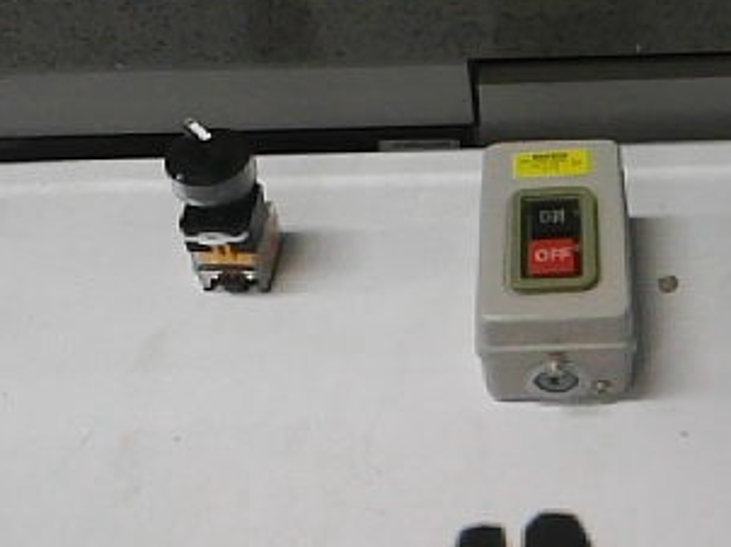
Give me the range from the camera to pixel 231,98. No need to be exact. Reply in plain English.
The distance from the camera to pixel 231,98 comes out to 56 cm.
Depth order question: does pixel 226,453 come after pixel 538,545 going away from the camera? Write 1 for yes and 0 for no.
1
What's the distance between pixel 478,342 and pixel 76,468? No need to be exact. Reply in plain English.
Pixel 478,342 and pixel 76,468 sit about 16 cm from each other.
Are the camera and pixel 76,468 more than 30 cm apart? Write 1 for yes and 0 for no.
1
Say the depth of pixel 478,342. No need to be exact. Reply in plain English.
Pixel 478,342 appears at a camera distance of 43 cm.
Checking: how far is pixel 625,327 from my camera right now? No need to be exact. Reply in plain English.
The distance between the lens and pixel 625,327 is 42 cm.
